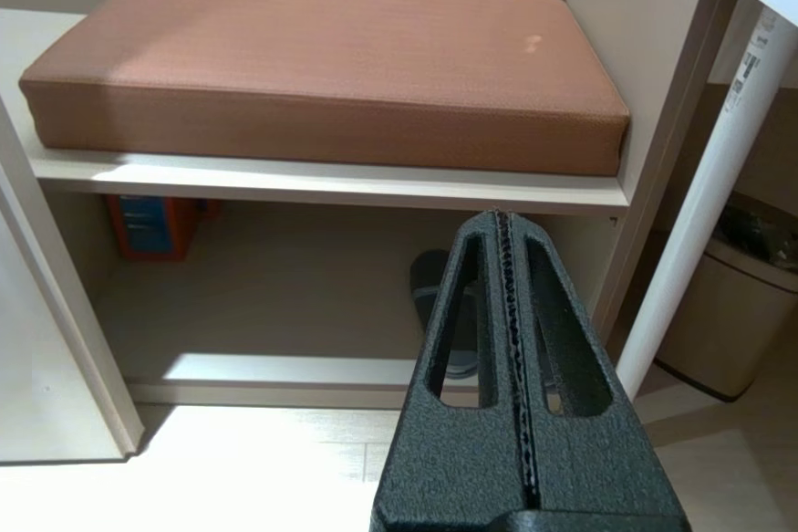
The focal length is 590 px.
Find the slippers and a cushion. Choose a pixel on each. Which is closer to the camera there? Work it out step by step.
Slippers: at (426, 277), depth ≈ 101.7 cm
Cushion: at (323, 60), depth ≈ 68.9 cm
Depths: 68.9 < 101.7
Closer: cushion
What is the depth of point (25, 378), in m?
0.699
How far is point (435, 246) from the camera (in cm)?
111.4
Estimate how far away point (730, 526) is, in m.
0.827
